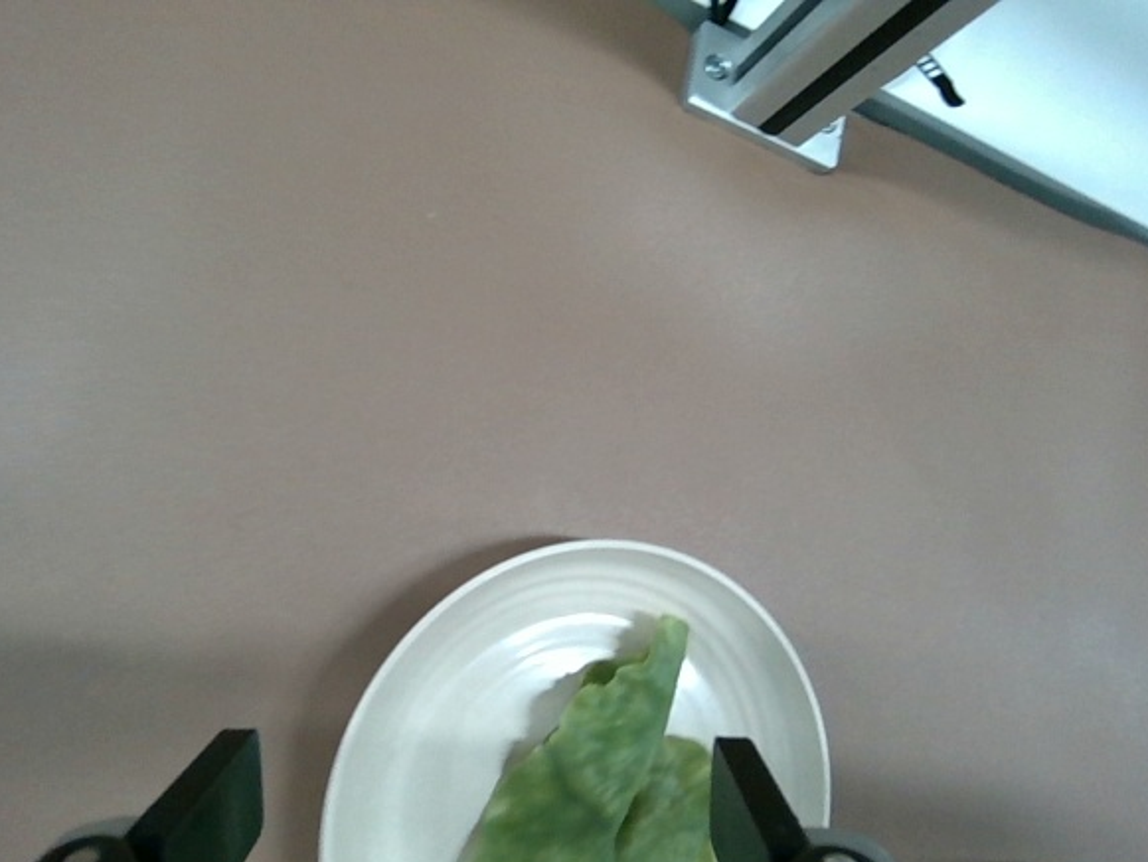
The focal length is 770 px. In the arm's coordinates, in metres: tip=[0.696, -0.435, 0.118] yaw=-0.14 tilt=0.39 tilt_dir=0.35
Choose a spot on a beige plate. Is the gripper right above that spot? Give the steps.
Beige plate: at (433, 752)
Going straight down, the gripper lands at: (403, 694)
Error right in the image ≈ 0.012 m
Error up in the image ≈ -0.023 m
Image right, in the arm's axes = (cos(yaw), sin(yaw)) = (cos(-0.14), sin(-0.14)) = (0.990, -0.140)
Image up, in the arm's axes = (-sin(yaw), cos(yaw)) = (0.140, 0.990)
Move = error right × image right + error up × image up = 0.012 × (0.990, -0.140) + (-0.023) × (0.140, 0.990) = (0.009, -0.024) m
Target = tip + move = (0.696, -0.435) + (0.009, -0.024) = (0.705, -0.459) m
Length of the move = √(0.009² + (-0.024)²) = 0.026 m
Lined up (within 0.02 m)? 0.026 ≥ 0.02, so no
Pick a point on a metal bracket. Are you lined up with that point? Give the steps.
Metal bracket: at (767, 89)
Going straight down, the gripper lands at: (403, 694)
Error right in the image ≈ 0.149 m
Error up in the image ≈ 0.236 m
Image right, in the arm's axes = (cos(yaw), sin(yaw)) = (cos(-0.14), sin(-0.14)) = (0.990, -0.140)
Image up, in the arm's axes = (-sin(yaw), cos(yaw)) = (0.140, 0.990)
Move = error right × image right + error up × image up = 0.149 × (0.990, -0.140) + 0.236 × (0.140, 0.990) = (0.181, 0.213) m
Target = tip + move = (0.696, -0.435) + (0.181, 0.213) = (0.877, -0.222) m
Length of the move = √(0.181² + 0.213²) = 0.280 m
Lined up (within 0.02 m)? 0.280 ≥ 0.02, so no
